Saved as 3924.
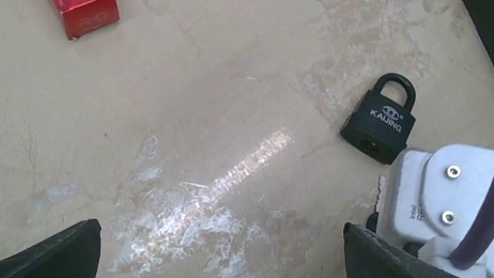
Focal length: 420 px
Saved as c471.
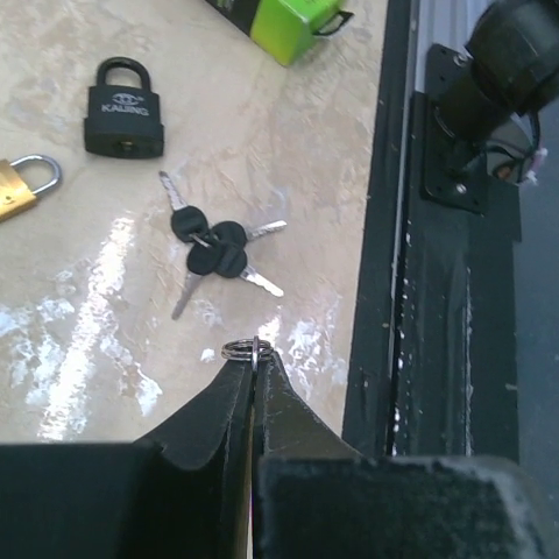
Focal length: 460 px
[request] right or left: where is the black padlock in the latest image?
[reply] Left
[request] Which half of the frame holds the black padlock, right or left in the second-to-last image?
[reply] Right
